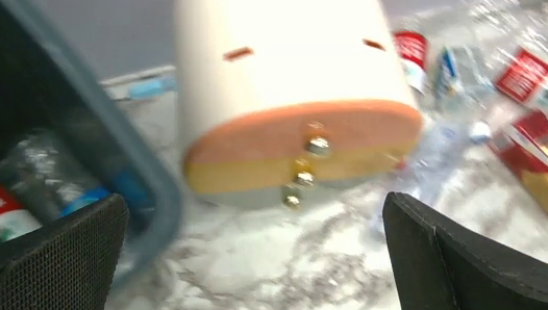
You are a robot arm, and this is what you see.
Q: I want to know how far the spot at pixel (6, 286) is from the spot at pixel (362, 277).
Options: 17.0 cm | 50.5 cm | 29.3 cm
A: 50.5 cm
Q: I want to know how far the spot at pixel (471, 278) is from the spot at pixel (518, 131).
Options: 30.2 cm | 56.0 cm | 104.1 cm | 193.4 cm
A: 56.0 cm
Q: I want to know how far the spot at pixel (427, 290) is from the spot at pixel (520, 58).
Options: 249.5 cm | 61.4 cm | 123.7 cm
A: 61.4 cm
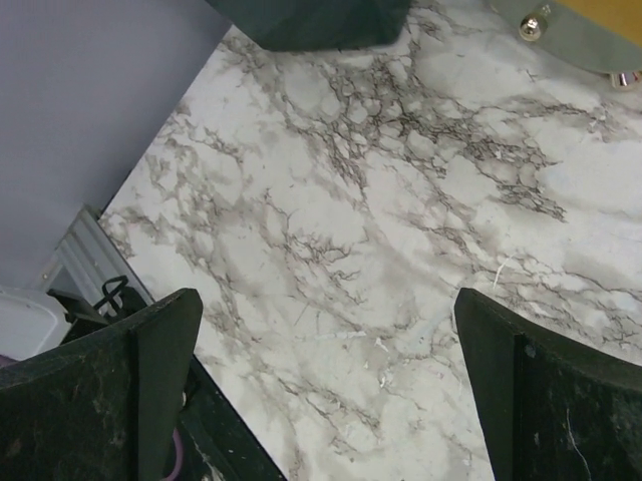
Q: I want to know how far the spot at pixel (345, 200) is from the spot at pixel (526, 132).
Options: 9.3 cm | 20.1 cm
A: 20.1 cm
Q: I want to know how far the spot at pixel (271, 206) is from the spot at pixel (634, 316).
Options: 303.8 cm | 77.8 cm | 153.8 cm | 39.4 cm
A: 39.4 cm
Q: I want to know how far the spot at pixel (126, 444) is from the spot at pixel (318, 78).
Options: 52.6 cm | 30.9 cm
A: 52.6 cm
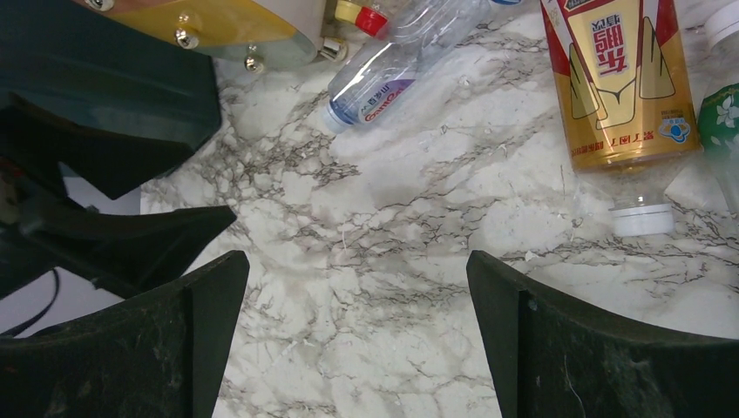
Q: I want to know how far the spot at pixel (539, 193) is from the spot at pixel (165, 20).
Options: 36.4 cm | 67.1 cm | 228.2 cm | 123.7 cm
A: 36.4 cm
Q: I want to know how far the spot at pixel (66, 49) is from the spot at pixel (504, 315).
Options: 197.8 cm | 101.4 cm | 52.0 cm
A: 52.0 cm
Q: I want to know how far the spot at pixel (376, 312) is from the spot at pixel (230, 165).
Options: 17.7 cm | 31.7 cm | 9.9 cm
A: 31.7 cm
